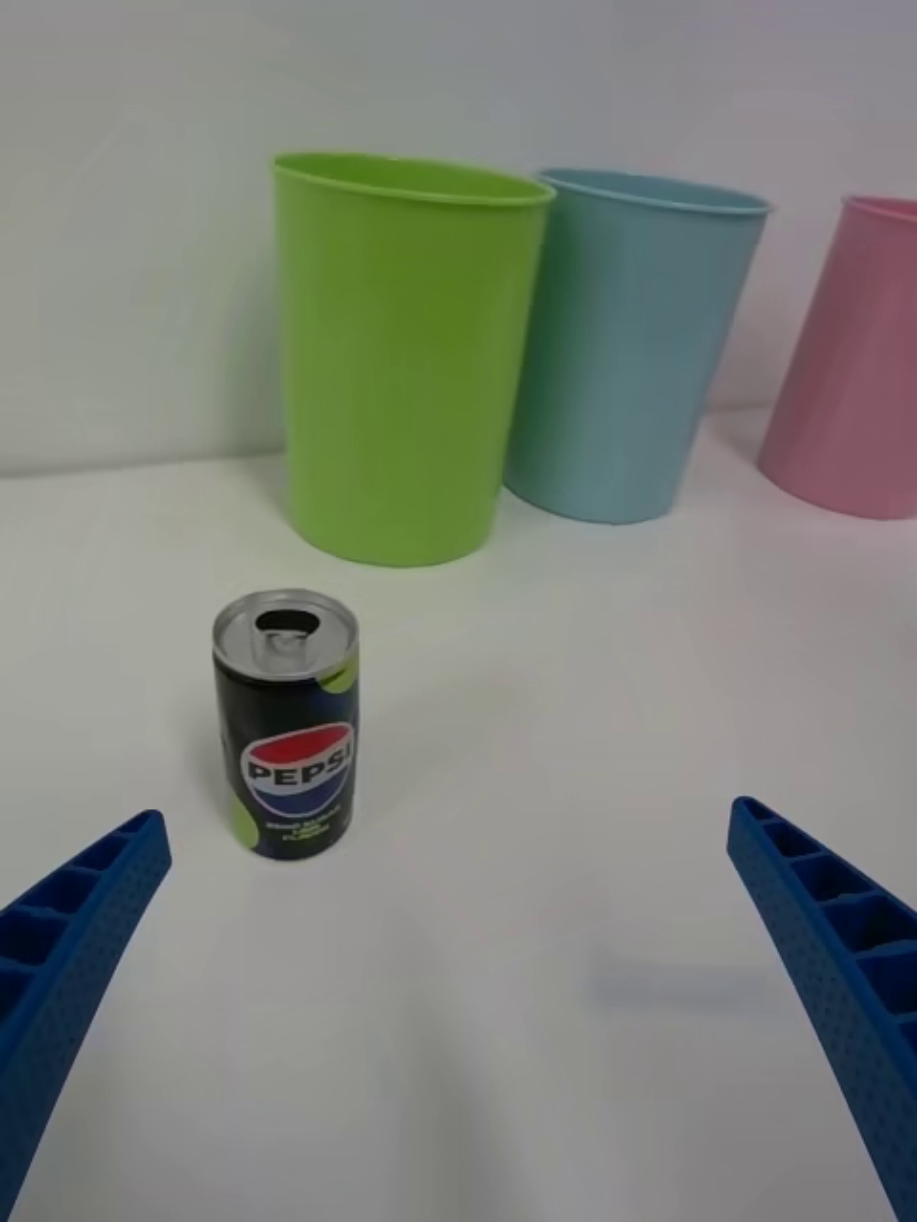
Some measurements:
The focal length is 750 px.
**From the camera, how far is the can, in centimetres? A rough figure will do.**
26 centimetres

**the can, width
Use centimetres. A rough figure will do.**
5 centimetres

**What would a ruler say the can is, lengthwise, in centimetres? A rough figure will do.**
11 centimetres

